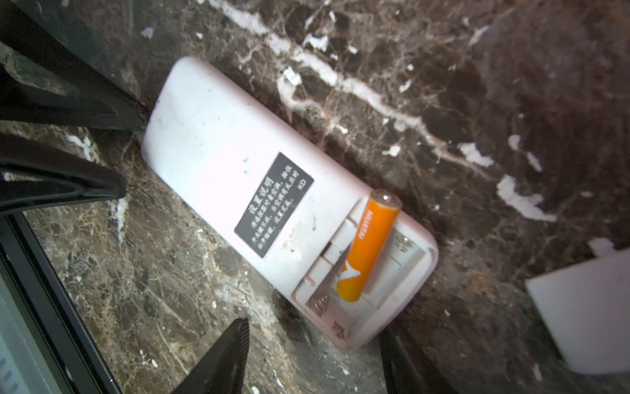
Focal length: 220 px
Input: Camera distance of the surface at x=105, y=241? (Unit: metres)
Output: about 0.142 m
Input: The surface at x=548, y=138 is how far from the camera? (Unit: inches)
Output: about 3.0 in
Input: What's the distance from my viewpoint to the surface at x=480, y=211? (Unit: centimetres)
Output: about 8.3 cm
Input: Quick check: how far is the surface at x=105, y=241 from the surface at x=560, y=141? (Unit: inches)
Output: about 9.2 in
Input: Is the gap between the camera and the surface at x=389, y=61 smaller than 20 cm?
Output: yes
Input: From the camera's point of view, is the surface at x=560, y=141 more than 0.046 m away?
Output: yes
